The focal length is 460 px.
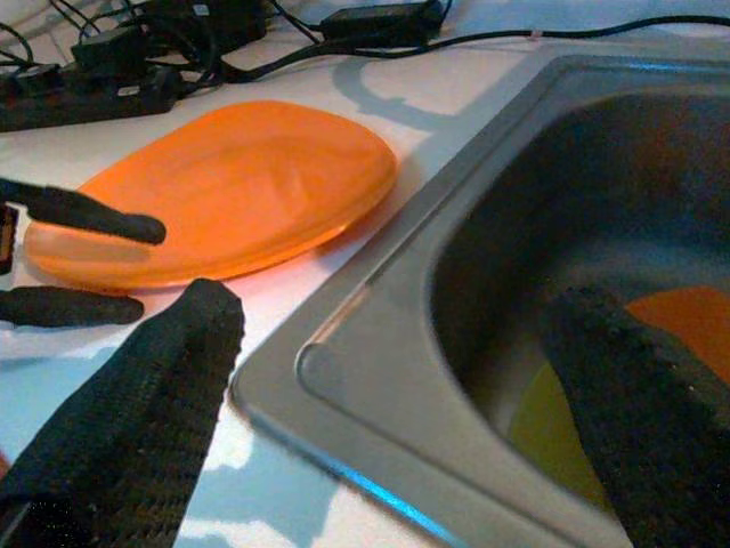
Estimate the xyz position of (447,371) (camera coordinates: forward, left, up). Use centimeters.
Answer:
(18.9, -3.4, -4.3)

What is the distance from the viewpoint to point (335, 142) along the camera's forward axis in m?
0.33

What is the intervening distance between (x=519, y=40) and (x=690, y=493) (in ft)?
1.66

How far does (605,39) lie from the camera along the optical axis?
43.6 centimetres

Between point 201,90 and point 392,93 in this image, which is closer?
point 392,93

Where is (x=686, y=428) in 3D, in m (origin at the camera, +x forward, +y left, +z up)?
(0.062, -0.044, -0.022)

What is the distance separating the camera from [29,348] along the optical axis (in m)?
0.24

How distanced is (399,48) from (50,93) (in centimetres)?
39.1

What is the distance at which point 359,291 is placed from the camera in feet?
0.75

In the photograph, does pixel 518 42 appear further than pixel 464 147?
Yes

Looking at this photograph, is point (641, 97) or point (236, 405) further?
point (641, 97)

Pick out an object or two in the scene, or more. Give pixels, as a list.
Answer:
- green plate (548, 428)

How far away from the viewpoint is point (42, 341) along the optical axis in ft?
0.79

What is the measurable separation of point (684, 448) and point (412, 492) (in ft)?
0.34

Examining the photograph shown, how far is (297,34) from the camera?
2.038 feet

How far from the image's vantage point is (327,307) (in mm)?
221

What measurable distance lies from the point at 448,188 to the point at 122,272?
0.20m

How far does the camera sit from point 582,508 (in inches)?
5.54
